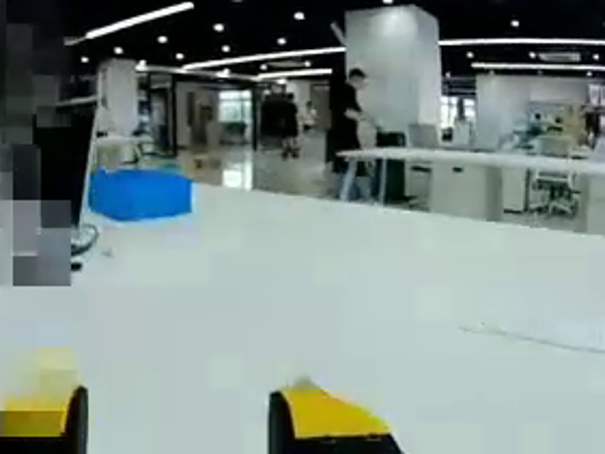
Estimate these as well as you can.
Need depth of the blue bin at <141, 194> from the camera. Use a full sentence. Answer: The distance from the camera to the blue bin at <141, 194> is 38 inches.
If I'm looking through this camera, how far away is point <573, 274>? Tell me briefly. Answer: From the lens, point <573, 274> is about 26 inches away.
Quick one: depth of point <306, 291>? Tell me briefly. Answer: Measured from the camera, point <306, 291> is 24 inches away.
For the log: distance between the blue bin at <141, 194> and the white column at <397, 119>? Use a full sentence. Answer: The direct distance between the blue bin at <141, 194> and the white column at <397, 119> works out to 202 inches.
Between point <573, 274> and point <188, 214>, how far is it? Use a full sentence. Answer: Measured point to point, point <188, 214> and point <573, 274> are 33 inches apart.
Find the distance between the white column at <397, 119> and the camera. Use a full sentence. Answer: Relative to the camera, the white column at <397, 119> sits at a depth of 223 inches.
